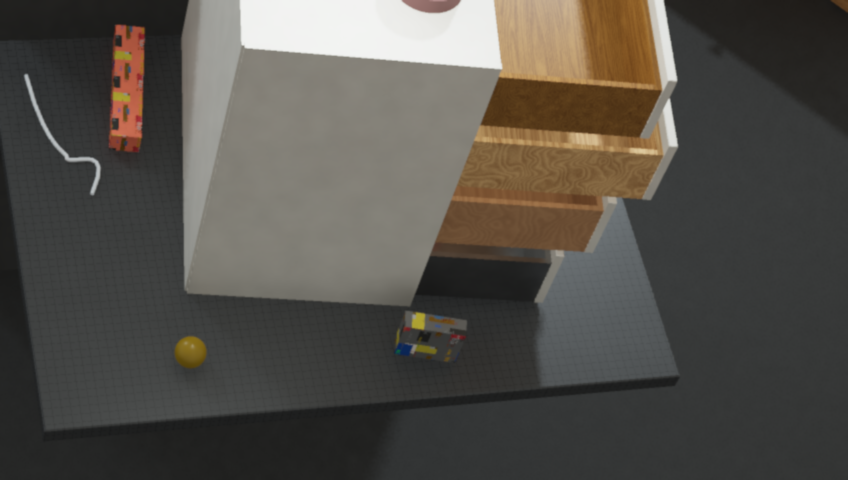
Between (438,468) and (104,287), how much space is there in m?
1.005

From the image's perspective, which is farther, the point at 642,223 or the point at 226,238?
the point at 642,223

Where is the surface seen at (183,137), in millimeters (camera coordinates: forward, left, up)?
(3215, 349, 149)

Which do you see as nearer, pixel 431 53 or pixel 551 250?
pixel 431 53

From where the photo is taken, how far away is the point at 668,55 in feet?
9.178

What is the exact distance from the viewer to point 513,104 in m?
2.795

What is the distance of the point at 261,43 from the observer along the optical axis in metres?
2.652

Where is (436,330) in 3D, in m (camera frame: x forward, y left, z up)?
(3.039, -0.017, -0.124)

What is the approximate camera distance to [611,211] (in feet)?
9.854

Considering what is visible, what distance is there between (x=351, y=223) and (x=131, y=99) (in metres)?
0.441

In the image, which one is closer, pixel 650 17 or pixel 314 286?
pixel 650 17

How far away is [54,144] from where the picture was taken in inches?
124.52

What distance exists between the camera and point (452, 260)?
3079 mm

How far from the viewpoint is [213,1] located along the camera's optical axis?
295.7cm

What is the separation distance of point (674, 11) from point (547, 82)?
191.9 centimetres

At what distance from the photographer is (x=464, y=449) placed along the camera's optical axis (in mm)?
3910

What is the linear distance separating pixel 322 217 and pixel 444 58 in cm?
34.9

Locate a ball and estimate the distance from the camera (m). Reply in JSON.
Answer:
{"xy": [190, 352], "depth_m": 2.974}
